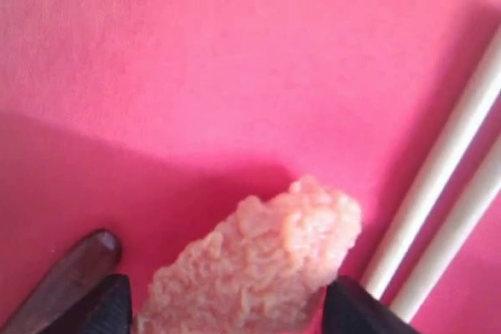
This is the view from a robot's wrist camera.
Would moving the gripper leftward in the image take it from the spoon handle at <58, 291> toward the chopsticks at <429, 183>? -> no
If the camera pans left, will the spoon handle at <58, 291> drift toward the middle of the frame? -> yes
